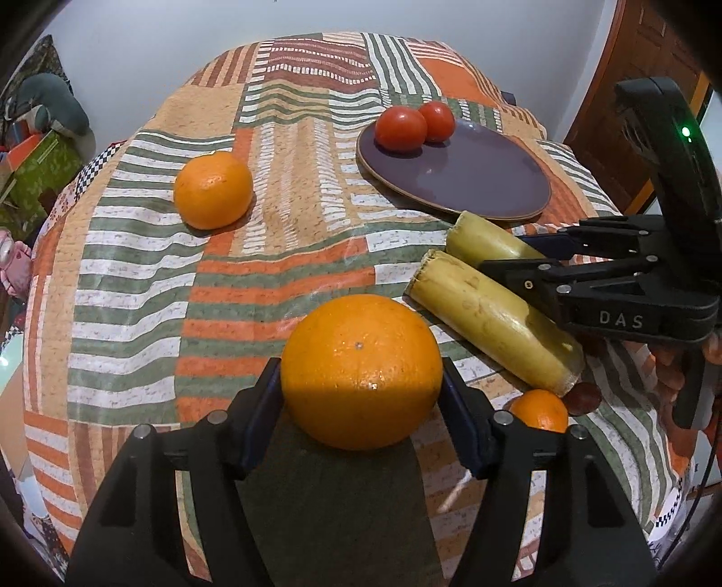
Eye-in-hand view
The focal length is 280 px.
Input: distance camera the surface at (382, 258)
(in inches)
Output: The surface at (382, 258) sits about 6.8 in away.
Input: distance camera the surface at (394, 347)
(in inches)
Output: The surface at (394, 347) sits about 3.7 in away.
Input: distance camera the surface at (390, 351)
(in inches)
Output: The surface at (390, 351) sits about 3.6 in away.
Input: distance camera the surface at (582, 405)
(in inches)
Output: The surface at (582, 405) sits about 4.3 in away.
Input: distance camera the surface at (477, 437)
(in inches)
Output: The surface at (477, 437) sits about 2.7 in away.
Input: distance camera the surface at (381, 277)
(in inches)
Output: The surface at (381, 277) sits about 6.5 in away.
